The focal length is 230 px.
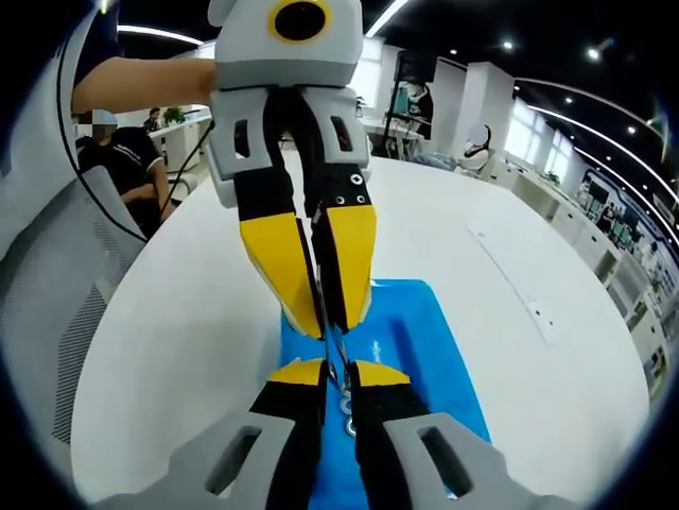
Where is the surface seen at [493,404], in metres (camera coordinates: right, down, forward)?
(0.145, 0.136, 0.143)

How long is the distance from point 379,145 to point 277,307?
2206mm

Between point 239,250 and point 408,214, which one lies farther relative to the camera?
point 408,214

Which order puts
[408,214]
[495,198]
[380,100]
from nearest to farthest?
[408,214] → [495,198] → [380,100]

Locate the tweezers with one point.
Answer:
(332, 369)

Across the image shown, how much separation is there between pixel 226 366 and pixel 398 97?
2.030 metres

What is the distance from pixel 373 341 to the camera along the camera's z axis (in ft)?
0.630

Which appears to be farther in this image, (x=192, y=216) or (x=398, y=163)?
(x=398, y=163)

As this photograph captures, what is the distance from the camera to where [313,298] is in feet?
0.259

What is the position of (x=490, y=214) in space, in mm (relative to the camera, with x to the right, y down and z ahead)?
(402, -124, 499)

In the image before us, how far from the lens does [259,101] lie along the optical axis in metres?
0.088

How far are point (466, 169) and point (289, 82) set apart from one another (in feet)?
7.613

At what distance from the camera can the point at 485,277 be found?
0.287 meters

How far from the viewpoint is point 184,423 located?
0.105 meters

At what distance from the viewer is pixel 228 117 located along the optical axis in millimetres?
81

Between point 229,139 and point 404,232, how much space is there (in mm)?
310

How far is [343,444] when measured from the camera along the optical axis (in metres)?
0.119

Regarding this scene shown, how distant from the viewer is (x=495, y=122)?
274.9 centimetres
